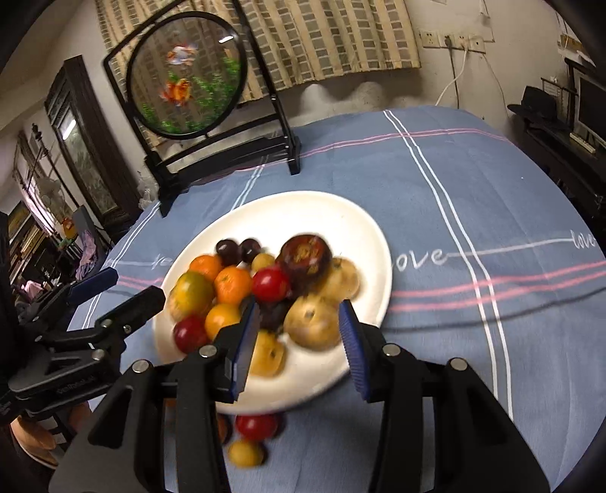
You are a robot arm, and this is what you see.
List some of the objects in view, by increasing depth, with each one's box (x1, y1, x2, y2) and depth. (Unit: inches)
1. red tomato: [235, 415, 279, 442], 4.9 in
2. small yellow fruit: [249, 330, 286, 378], 6.0 in
3. yellow potato: [284, 294, 340, 351], 6.2 in
4. red tomato: [252, 266, 290, 303], 6.9 in
5. red tomato: [173, 316, 209, 354], 6.9 in
6. dark purple grape: [260, 299, 294, 333], 7.0 in
7. orange fruit: [205, 304, 241, 340], 7.2 in
8. orange fruit: [214, 266, 252, 306], 8.2 in
9. dark purple grape: [216, 239, 241, 267], 8.9 in
10. small yellow fruit: [251, 253, 275, 272], 9.1 in
11. orange fruit: [189, 254, 223, 283], 9.1 in
12. white plate: [153, 191, 392, 414], 9.2 in
13. dark purple grape: [240, 238, 261, 265], 9.8 in

